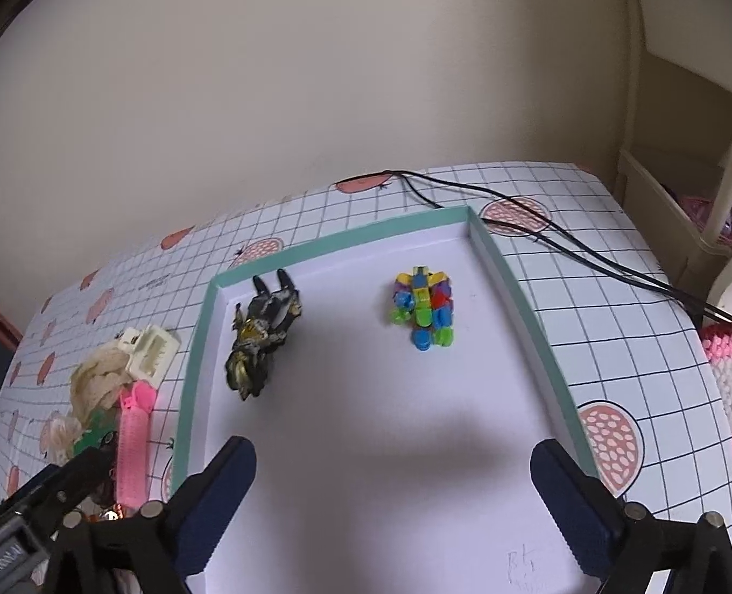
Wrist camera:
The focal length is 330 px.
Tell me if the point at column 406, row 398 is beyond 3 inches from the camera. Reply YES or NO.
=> YES
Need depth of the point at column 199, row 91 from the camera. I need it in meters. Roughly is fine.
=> Around 0.33 meters.
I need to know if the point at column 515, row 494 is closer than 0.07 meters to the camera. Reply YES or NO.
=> NO
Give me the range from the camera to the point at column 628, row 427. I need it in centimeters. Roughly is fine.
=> The depth is 14 centimeters.
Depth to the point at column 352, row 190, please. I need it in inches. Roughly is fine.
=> Estimated at 15 inches.
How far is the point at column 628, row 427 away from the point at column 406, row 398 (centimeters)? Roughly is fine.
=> 14 centimeters
